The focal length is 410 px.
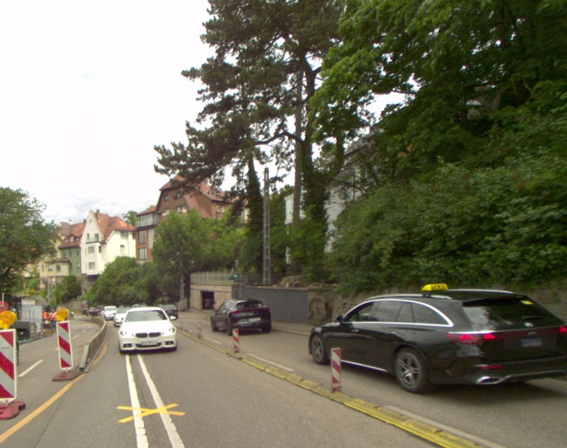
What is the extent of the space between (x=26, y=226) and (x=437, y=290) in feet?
110

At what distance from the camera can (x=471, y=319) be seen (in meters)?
5.87

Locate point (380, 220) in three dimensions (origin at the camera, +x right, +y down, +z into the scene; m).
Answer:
(2.63, 0.00, 13.47)

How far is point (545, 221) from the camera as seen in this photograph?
9.25 metres

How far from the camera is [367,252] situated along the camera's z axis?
45.9 feet

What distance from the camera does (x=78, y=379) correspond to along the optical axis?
790cm

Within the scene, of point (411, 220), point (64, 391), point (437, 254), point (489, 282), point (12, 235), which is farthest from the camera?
point (12, 235)

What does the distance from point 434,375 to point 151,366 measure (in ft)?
23.2

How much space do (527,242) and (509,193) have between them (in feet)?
5.12

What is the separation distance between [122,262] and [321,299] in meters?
59.2

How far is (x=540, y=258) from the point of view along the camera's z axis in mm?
9278

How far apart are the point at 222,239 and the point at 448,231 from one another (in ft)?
154

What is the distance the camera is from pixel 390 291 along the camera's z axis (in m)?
13.7

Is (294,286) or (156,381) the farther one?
(294,286)

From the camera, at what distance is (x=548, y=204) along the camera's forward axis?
30.5 feet

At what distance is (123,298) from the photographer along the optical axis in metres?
64.5

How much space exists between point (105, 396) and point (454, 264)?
8.90 meters

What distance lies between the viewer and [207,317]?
33.5m

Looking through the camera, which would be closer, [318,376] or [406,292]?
[318,376]

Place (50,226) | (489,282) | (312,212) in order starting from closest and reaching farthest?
(489,282)
(312,212)
(50,226)

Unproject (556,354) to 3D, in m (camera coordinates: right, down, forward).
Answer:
(3.02, 1.55, 5.41)

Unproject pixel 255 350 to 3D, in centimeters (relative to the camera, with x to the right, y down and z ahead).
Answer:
(-89, 390, 1252)

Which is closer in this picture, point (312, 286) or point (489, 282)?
point (489, 282)
